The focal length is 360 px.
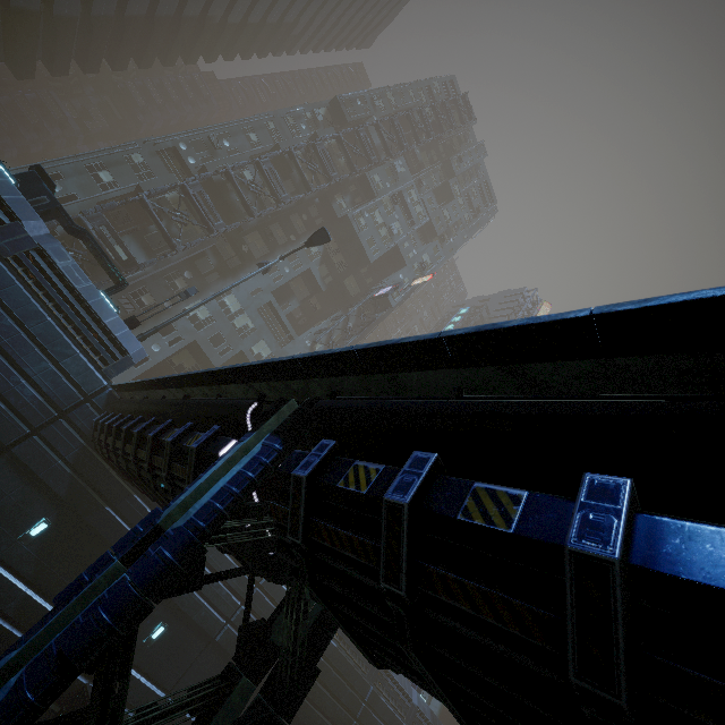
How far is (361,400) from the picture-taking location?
4.27 metres

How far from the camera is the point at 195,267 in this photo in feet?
103

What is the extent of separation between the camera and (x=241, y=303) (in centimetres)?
3416

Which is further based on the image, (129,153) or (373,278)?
(373,278)

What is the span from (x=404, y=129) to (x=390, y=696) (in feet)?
226

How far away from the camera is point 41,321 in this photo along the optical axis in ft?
44.1

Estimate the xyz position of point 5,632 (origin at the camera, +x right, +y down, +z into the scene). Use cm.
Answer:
(-1205, 911, 1222)

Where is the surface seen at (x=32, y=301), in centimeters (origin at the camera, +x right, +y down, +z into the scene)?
(-1212, -222, 1330)

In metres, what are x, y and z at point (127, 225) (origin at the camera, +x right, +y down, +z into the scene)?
(-19.09, -11.09, 29.44)

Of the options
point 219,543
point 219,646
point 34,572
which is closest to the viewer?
point 219,543

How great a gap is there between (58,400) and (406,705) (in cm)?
3015

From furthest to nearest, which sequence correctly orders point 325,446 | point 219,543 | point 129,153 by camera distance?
point 129,153 → point 219,543 → point 325,446

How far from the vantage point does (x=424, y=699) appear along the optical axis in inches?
1163

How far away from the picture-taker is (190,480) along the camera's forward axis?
5883mm

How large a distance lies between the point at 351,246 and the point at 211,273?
1700 centimetres

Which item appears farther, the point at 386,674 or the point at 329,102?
the point at 329,102

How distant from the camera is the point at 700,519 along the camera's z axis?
6.80ft

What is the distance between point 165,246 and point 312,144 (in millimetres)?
19851

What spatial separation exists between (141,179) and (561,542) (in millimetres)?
36606

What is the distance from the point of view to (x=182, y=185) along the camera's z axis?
28688 mm

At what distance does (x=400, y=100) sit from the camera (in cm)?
5381

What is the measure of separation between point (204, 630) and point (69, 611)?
16.4 meters

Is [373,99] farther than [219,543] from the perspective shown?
Yes
